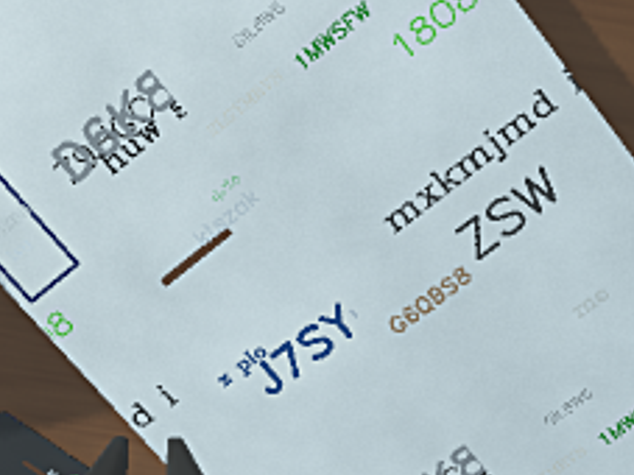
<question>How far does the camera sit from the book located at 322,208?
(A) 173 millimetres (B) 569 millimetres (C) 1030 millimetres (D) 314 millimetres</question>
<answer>D</answer>
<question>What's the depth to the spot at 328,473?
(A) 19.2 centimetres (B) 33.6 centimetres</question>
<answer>B</answer>
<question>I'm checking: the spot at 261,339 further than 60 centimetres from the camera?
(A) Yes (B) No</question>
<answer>B</answer>
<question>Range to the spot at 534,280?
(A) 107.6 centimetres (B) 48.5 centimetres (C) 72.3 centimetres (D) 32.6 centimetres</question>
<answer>D</answer>
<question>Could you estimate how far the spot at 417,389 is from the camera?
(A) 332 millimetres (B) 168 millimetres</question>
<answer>A</answer>
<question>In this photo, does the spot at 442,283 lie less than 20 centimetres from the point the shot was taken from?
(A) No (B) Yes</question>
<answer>A</answer>
